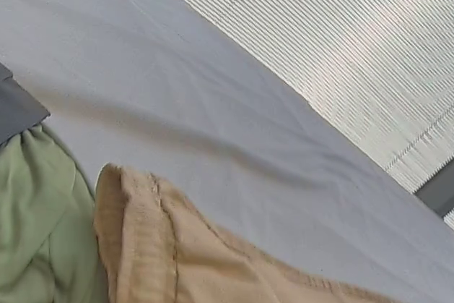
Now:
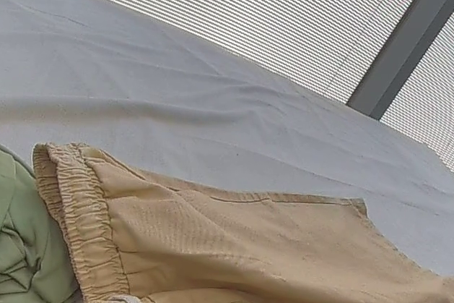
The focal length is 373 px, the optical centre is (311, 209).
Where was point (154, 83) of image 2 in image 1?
[240, 128]
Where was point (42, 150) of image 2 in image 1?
[114, 173]
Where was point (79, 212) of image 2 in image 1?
[139, 272]
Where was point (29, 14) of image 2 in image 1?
[134, 17]
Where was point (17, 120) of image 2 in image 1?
[94, 120]
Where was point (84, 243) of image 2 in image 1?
out of view
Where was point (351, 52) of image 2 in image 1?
[427, 148]
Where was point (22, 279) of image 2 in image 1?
out of view
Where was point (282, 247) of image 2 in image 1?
out of view
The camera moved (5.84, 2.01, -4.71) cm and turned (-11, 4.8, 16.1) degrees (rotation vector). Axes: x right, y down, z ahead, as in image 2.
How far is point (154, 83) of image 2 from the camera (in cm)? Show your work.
In image 1: (240, 128)
Lens distortion: too large to triangulate
Depth ≈ 56.8 cm
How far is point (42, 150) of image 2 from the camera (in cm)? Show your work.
In image 1: (114, 173)
Lens distortion: too large to triangulate
Depth ≈ 23.6 cm
